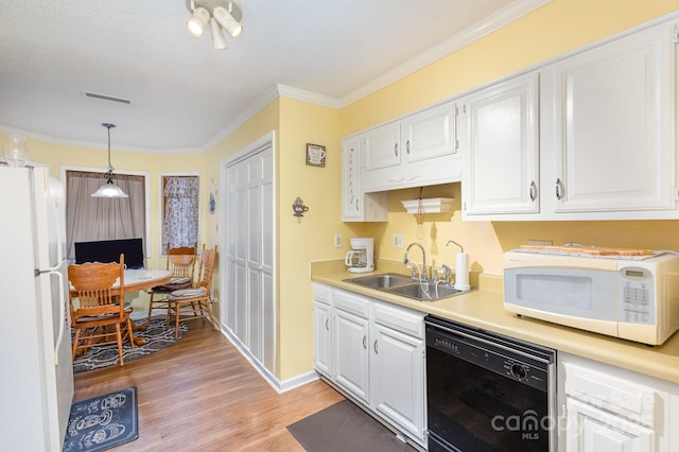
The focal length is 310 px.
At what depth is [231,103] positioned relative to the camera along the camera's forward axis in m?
2.99

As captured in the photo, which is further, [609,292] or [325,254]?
[325,254]

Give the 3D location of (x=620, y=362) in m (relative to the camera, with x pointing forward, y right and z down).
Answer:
(1.05, 0.95, 0.46)

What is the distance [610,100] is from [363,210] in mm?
1679

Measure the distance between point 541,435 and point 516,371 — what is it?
0.79 ft

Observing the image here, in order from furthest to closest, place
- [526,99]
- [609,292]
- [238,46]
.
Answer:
[238,46]
[526,99]
[609,292]

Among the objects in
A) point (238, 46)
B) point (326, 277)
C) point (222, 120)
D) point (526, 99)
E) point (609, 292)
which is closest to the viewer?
point (609, 292)

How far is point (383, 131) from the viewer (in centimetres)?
235

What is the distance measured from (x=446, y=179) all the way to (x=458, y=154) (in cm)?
17

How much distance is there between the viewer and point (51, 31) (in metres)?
1.85

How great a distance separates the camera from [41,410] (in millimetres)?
1585

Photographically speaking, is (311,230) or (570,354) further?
(311,230)

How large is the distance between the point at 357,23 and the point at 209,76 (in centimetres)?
128

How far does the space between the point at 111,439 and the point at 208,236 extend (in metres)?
3.04

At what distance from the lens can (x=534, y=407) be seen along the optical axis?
1259 millimetres

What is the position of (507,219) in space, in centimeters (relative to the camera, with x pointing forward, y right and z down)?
(165, 89, -4)

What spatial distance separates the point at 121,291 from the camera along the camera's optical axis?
3133 millimetres

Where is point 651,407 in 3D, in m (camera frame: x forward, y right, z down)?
(1.00, 1.01, 0.59)

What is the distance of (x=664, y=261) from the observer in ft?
3.63

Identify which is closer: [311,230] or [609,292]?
[609,292]

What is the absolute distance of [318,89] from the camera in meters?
2.70

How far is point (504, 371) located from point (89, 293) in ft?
11.6

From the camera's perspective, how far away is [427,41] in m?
2.04
